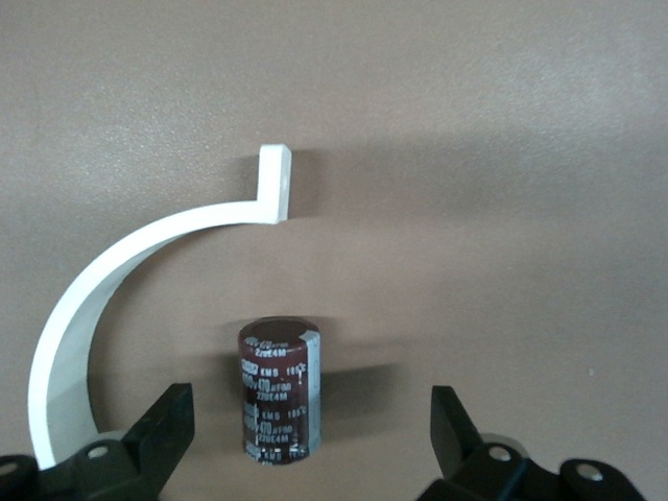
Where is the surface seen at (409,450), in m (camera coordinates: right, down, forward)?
(0.032, 0.086, 0.178)

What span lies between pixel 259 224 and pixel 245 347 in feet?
0.151

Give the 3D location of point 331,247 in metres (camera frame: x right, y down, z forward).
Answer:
(-0.002, -0.003, 0.158)

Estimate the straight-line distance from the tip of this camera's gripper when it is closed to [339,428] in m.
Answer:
0.020

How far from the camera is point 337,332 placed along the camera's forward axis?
0.165 m

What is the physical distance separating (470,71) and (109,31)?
0.422 ft

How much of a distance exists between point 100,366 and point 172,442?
0.056 meters

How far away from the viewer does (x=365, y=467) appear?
179 mm

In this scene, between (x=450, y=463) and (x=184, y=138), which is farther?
(x=184, y=138)

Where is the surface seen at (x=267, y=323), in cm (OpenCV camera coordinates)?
(-2.7, 2.6, 15.6)

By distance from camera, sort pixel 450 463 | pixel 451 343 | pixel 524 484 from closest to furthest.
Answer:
pixel 524 484 < pixel 450 463 < pixel 451 343

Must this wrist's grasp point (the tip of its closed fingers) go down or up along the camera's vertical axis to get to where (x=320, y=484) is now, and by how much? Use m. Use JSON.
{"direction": "down", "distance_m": 0.041}

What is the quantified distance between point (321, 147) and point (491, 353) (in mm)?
109

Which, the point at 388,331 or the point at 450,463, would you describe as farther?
the point at 388,331

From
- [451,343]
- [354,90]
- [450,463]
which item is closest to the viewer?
[450,463]

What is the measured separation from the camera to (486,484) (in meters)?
0.091

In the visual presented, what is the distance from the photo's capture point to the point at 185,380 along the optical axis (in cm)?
16.8

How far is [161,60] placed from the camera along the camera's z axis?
0.142 metres

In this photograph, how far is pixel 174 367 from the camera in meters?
0.166

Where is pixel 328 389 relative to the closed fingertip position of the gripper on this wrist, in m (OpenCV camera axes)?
(0.007, -0.005, 0.006)

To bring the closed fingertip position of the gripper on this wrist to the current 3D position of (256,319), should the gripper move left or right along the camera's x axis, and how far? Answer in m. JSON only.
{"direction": "left", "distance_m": 0.022}

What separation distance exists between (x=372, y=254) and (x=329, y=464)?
3.82 inches

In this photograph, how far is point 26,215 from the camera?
0.500ft

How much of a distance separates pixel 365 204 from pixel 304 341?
0.056 m

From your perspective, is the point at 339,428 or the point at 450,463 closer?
the point at 450,463

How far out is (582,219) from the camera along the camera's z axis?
158 mm

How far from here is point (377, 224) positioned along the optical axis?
0.156 m
